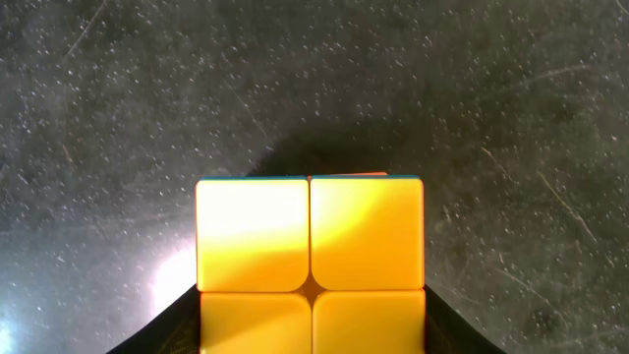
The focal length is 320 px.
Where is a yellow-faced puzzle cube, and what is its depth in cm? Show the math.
Position in the image: (321, 229)
Edge pixels: (198, 264), (423, 264)
Size in the image = 423 − 198 = 225 px
Physical size ≈ 4.8 cm
Distance = focal length × physical size ÷ size in the image = 320 × 4.8 ÷ 225 = 6.8 cm
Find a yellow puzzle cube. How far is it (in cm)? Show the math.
Position in the image: (368, 323)
Edge pixels: (314, 322), (424, 322)
Size in the image = 424 − 314 = 110 px
Physical size ≈ 2.4 cm
Distance = focal length × physical size ÷ size in the image = 320 × 2.4 ÷ 110 = 7.0 cm
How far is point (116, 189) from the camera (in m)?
0.118
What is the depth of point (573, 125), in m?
0.118
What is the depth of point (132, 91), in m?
0.118
